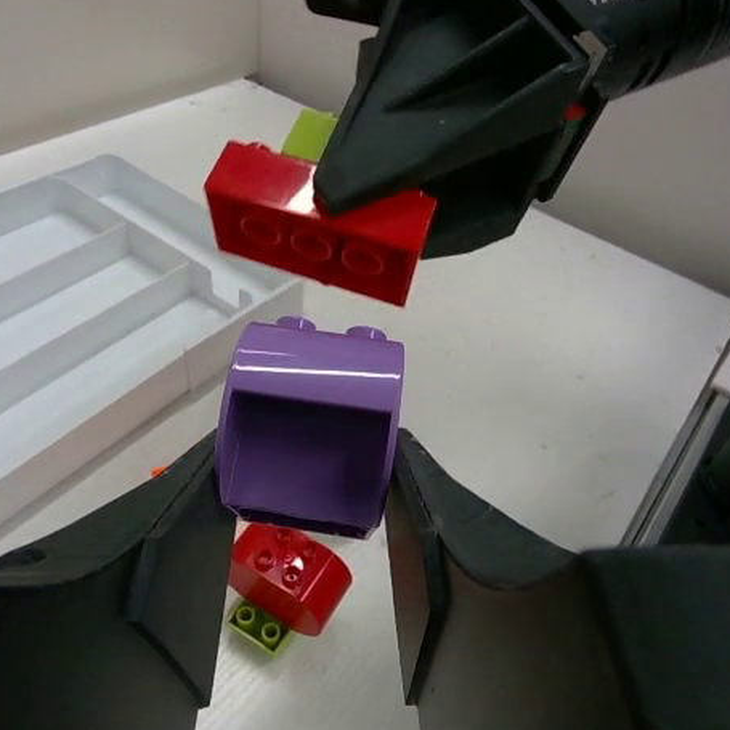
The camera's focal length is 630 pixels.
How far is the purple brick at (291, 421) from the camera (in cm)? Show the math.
Actual size ≈ 3.4 cm
Edge pixels: (222, 411), (395, 437)
Size in the image = sqrt((395 - 222)^2 + (437 - 411)^2) = 175 px
Distance from the camera = focal length * actual size / size in the image = 630 * 3.4 / 175 = 12.2 cm
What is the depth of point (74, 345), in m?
0.447
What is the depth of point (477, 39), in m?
0.194
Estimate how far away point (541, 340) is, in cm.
54.2
